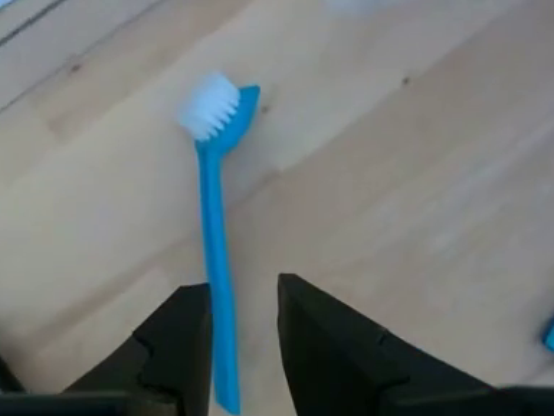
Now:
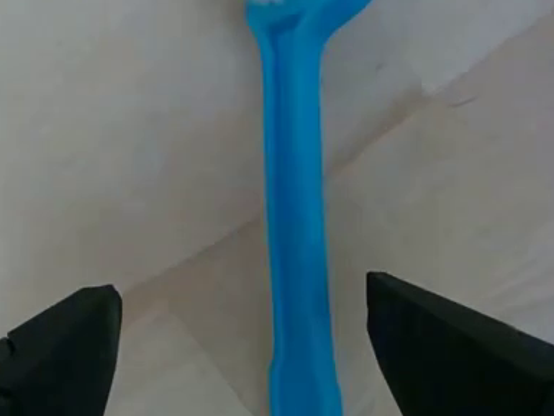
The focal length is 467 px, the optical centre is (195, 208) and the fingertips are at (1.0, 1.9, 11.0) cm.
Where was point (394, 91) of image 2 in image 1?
[264, 172]
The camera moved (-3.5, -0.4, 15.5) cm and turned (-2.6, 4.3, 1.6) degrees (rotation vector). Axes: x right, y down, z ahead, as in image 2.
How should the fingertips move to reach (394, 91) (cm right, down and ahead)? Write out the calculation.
Same point in image 1: (264, 172)
Lens distortion: small
Corrected for the turn = (264, 172) rotated by (2.6, -4.3, -1.6) degrees = (227, 150)
Parallax in x = 227 − 394 = -167 px
Pixels from centre = 227 − 195 = 32 px
Depth = (focal length × move right − pixels from centre × move ahead) ÷ parallax = (467 × (-3.5) − 32 × 15.5) ÷ (-167) = (-1634.5 − 496) ÷ (-167) = -2130.5 ÷ (-167) = 12.8 cm
Right of the camera = (x − centre x) × depth ÷ focal length = (394 − 195) × 12.8 ÷ 467 = 5.5 cm
Down from the camera = (y − centre y) × depth ÷ focal length = (91 − 208) × 12.8 ÷ 467 = -3.2 cm
Offset = (right, down, depth) − fingertips = (5.5, -3.2, 12.8) − (1.0, 1.9, 11.0) = (4.5, -5.1, 1.8) cm
Between the fingers? no
